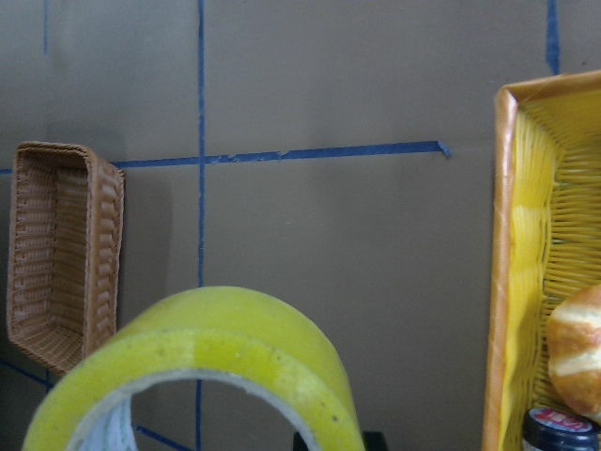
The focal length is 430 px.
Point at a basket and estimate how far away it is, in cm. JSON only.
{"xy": [68, 192], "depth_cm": 73.0}
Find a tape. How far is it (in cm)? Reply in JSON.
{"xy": [238, 337], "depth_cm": 10.5}
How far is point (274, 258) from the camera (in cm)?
50.3
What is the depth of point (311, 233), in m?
0.475
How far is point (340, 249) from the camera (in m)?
0.455
